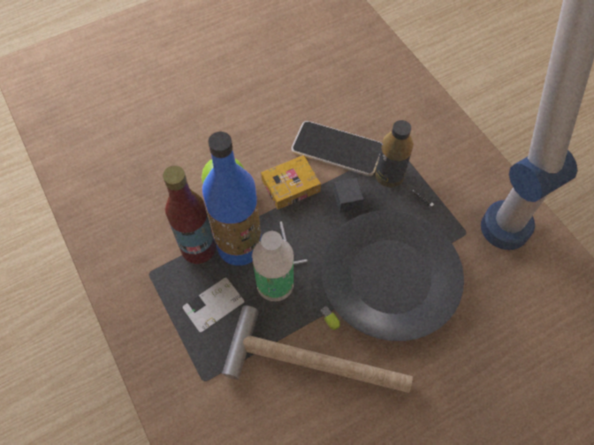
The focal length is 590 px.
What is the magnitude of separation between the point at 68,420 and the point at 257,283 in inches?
33.26

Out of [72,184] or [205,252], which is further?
[72,184]

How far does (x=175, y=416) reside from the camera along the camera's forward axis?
0.88m

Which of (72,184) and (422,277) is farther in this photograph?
(72,184)

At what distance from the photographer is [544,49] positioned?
2.07 m

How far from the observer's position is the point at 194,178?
1.08 meters

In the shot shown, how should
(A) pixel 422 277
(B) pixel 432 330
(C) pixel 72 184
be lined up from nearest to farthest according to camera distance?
(B) pixel 432 330, (A) pixel 422 277, (C) pixel 72 184

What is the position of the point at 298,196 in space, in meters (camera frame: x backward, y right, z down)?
(-1.039, 0.002, -0.045)

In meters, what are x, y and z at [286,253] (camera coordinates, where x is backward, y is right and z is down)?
(-0.863, -0.015, 0.046)

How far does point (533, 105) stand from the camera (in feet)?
6.40

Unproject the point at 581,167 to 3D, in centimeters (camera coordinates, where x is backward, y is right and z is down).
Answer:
(-183.9, 87.3, -17.0)

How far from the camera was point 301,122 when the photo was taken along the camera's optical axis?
113.7cm

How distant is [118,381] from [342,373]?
847 mm

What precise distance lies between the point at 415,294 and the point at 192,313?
36.1cm

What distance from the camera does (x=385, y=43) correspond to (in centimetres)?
123.3

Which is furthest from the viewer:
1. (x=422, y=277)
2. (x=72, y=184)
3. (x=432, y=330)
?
(x=72, y=184)

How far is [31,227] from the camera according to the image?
173.7cm

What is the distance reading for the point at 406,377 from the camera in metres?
0.88

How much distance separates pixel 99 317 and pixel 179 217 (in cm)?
23.6

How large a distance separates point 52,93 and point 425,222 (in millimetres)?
765

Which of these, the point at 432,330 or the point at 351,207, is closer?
the point at 432,330

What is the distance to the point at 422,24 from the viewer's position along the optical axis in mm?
2124

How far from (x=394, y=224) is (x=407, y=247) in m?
0.04
